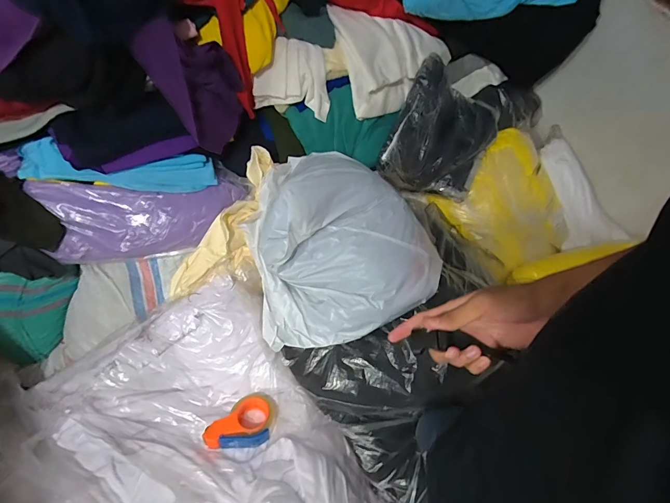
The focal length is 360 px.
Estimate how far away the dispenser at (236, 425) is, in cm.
88.6
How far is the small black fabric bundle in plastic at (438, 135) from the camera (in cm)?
114.7
